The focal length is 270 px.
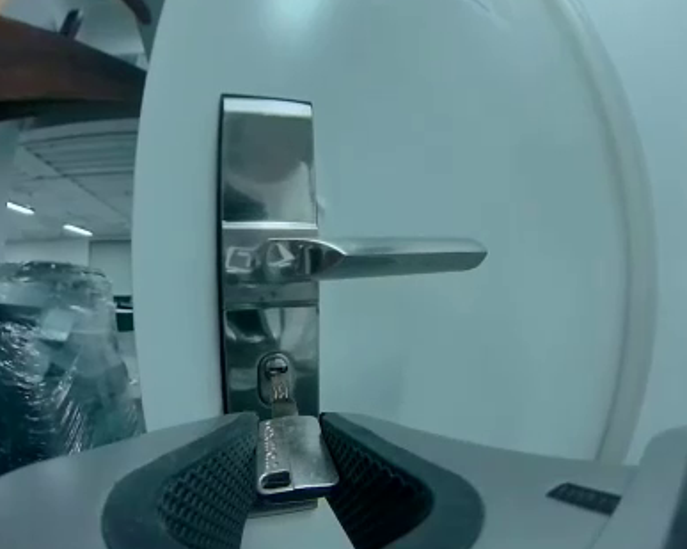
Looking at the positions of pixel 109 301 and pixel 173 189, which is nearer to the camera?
pixel 173 189

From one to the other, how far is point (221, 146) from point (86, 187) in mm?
3613

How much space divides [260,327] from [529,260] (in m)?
0.304

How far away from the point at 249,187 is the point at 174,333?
107mm

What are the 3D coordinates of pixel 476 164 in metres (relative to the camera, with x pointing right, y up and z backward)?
(0.137, 0.110, -0.259)

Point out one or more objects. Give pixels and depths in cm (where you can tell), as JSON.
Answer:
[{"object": "key", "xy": [292, 455]}, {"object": "keyhole", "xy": [272, 373], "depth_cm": 16.0}]

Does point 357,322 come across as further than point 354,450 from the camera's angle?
Yes

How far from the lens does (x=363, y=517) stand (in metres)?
0.069

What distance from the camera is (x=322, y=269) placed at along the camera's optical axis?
0.125 m

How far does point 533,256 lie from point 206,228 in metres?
0.341

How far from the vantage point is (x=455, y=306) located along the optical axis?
240 mm

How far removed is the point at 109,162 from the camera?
77.62 inches

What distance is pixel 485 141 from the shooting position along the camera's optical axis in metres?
0.269

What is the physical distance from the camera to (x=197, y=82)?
0.154 m

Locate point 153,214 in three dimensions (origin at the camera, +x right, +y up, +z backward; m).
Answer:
(-0.119, 0.040, -0.141)

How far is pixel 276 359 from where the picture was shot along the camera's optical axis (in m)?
0.163

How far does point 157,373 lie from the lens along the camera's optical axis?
13.8 centimetres

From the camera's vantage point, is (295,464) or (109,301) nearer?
(295,464)
